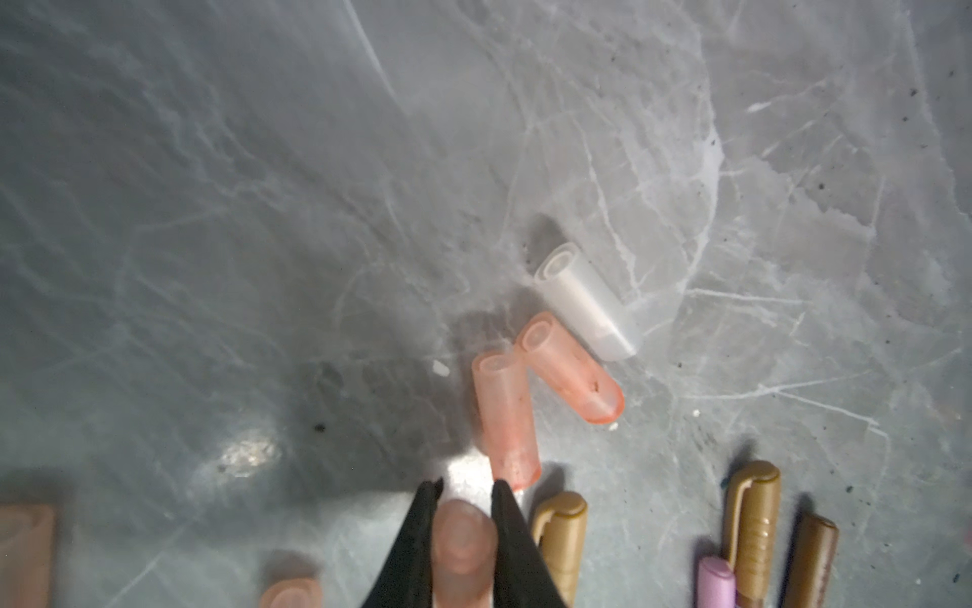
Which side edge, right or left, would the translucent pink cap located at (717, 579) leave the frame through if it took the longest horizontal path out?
left

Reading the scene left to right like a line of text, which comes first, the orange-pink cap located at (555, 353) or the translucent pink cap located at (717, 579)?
the orange-pink cap

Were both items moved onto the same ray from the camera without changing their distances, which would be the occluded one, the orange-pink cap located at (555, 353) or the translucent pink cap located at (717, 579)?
the translucent pink cap

